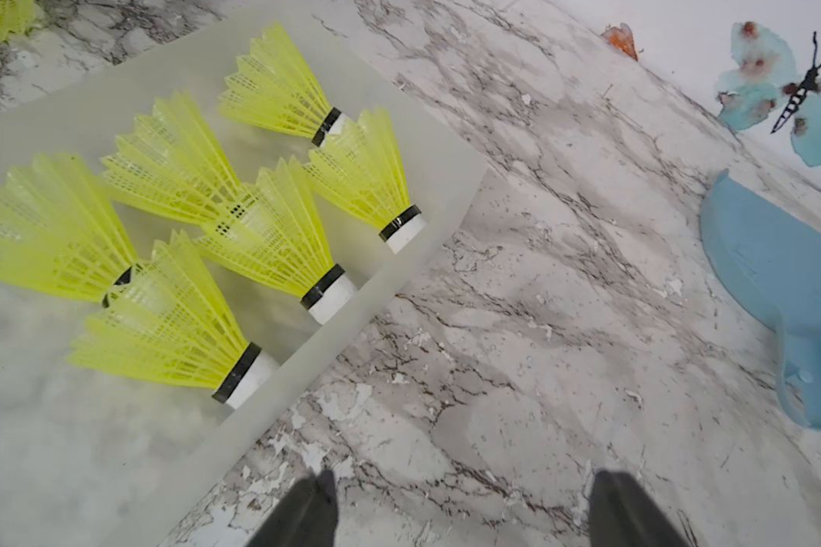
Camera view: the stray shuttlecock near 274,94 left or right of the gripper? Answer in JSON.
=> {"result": "left"}
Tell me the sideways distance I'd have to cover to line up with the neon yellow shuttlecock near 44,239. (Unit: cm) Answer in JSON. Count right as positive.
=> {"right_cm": -16.4}
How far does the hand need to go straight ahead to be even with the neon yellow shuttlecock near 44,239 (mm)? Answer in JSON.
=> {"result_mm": 116}
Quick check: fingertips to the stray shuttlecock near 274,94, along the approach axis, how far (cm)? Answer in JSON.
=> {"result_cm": 22.5}
